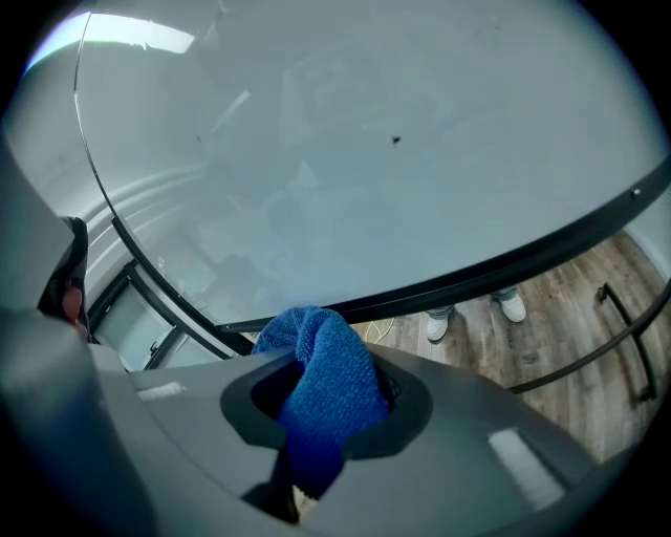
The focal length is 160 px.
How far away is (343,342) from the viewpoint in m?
0.077

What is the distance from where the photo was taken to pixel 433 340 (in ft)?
2.168

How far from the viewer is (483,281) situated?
0.077 meters

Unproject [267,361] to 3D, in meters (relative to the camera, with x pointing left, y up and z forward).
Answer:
(0.035, -0.048, 0.069)

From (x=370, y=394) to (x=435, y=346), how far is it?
0.841 m

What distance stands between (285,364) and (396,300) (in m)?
0.078

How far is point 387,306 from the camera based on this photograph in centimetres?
10.5

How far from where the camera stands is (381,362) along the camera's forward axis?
7.4cm

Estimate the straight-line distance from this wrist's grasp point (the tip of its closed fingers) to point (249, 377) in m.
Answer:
0.060

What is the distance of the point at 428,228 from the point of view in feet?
0.246

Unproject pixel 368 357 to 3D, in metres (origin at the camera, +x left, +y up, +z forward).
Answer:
(-0.017, -0.047, 0.075)

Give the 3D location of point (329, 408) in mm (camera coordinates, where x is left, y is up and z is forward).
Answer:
(3, -61, 54)

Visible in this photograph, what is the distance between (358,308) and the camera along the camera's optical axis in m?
0.114

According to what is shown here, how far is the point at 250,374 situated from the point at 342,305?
77mm

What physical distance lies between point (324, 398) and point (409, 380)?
0.038m

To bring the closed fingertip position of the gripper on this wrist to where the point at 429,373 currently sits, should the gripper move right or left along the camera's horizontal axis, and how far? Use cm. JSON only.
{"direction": "right", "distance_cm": 4.9}

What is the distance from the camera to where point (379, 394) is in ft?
0.202

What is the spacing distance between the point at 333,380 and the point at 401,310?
6.4 cm

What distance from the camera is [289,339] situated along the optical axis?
98mm

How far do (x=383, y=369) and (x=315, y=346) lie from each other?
3.7 cm
